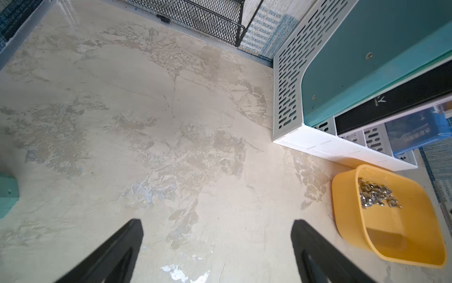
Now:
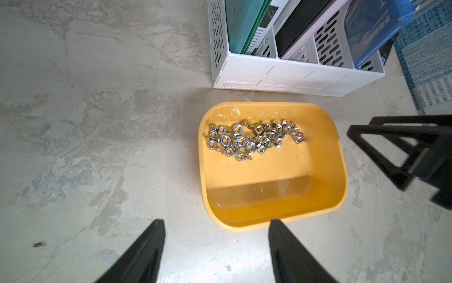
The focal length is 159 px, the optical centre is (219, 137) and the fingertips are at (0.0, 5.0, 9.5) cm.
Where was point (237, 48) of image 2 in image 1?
[310, 123]
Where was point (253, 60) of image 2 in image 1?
[318, 133]
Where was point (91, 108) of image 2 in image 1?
[184, 137]
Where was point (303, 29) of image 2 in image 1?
[363, 123]
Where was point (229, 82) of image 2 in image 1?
[288, 142]
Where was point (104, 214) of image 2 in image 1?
[178, 231]
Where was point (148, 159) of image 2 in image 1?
[217, 190]
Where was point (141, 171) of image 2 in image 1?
[211, 199]
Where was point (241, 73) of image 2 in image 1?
[302, 138]
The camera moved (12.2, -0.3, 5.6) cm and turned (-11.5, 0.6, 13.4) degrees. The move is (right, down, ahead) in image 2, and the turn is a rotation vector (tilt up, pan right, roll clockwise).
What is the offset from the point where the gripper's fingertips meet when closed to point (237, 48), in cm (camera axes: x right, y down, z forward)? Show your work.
Same point in image 1: (310, 123)
Lens distortion: small
Without the rotation = (310, 123) rotated by (11.5, -0.6, -13.4) degrees = (303, 68)
Parallax in x = 303 - 237 = 66 px
Pixels from centre = 303 - 219 = 84 px
Depth = (focal length * move right - pixels from centre * move ahead) / parallax = (159 * 12.2 - 84 * 5.6) / 66 = (1939.8 - 470.4) / 66 = 1469.4 / 66 = 22.3 cm
Right of the camera: about 2.6 cm
Down from the camera: about -11.7 cm
Offset = (right, down, depth) - fingertips = (2.6, -11.7, 22.3) - (0.0, 5.0, 9.5) = (2.6, -16.7, 12.8) cm
Between the fingers? no
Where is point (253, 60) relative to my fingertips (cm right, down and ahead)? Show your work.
Same point in image 1: (318, 133)
Lens distortion: small
Without the rotation = (318, 133) rotated by (11.5, -0.6, -13.4) degrees = (312, 77)
Parallax in x = 312 - 253 = 59 px
Pixels from centre = 312 - 219 = 93 px
Depth = (focal length * move right - pixels from centre * move ahead) / parallax = (159 * 12.2 - 93 * 5.6) / 59 = (1939.8 - 520.8) / 59 = 1419 / 59 = 24.1 cm
Right of the camera: about 5.3 cm
Down from the camera: about -11.0 cm
Offset = (right, down, depth) - fingertips = (5.3, -11.0, 24.1) - (0.0, 5.0, 9.5) = (5.3, -16.0, 14.6) cm
Between the fingers? no
